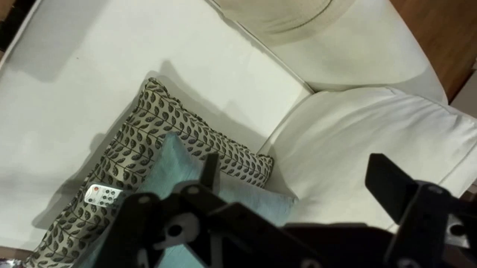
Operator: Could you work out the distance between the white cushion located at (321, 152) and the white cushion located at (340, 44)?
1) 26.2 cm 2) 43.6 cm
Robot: 1
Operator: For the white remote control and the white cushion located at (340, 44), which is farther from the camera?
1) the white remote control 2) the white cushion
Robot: 2
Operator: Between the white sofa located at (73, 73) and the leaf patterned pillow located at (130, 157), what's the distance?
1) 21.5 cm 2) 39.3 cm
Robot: 1
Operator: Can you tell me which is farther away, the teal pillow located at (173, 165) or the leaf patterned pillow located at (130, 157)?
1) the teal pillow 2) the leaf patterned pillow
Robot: 2
